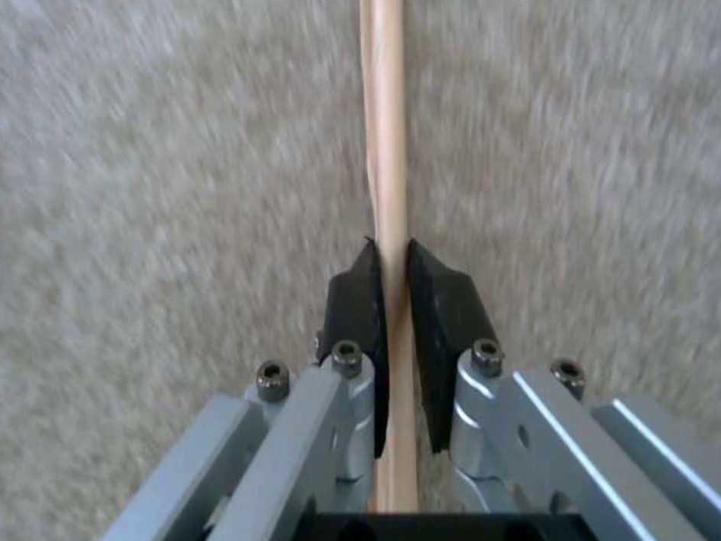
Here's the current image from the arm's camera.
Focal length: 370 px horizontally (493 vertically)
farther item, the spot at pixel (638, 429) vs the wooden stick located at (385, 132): The wooden stick located at (385, 132).
